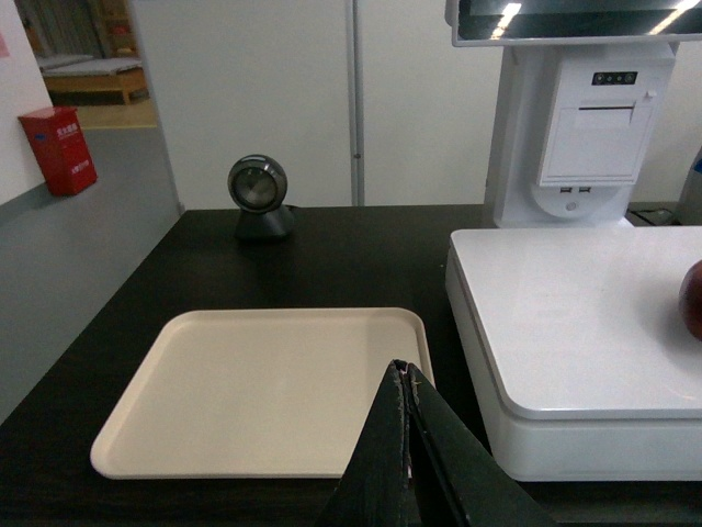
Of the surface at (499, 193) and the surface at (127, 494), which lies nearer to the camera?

the surface at (127, 494)

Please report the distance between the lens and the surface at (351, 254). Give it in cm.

67.2 cm

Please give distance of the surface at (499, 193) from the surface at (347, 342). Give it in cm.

30.0 cm

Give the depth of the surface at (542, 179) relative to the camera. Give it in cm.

53.9 cm

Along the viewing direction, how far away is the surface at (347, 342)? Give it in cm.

49.6 cm

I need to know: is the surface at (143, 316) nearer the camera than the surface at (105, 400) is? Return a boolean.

false

